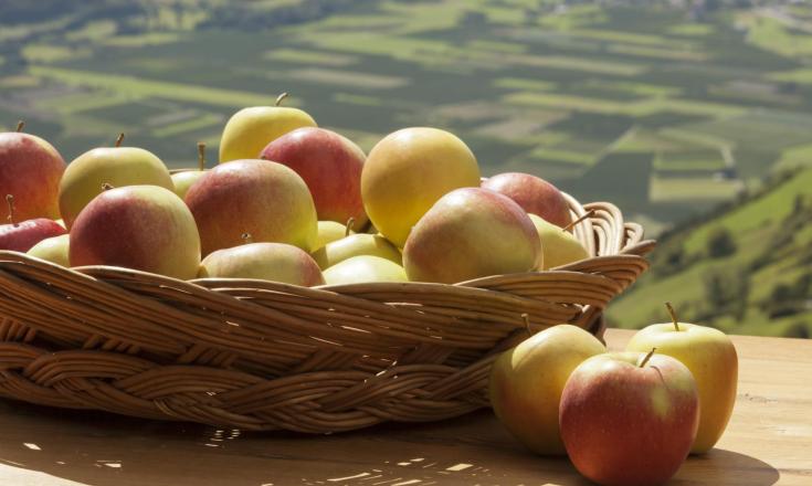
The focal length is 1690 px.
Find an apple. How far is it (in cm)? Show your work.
Pixel: (703, 367)
Opposite edges: (666, 304), (726, 425)
Size in the image = √((726 − 666)² + (425 − 304)²) = 135 px
Actual size ≈ 7.6 cm
Distance = focal length × actual size / size in the image = 1690 × 7.6 / 135 = 95.1 cm
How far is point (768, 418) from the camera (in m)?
1.043
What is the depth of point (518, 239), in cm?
99.4
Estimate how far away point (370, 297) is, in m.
0.923
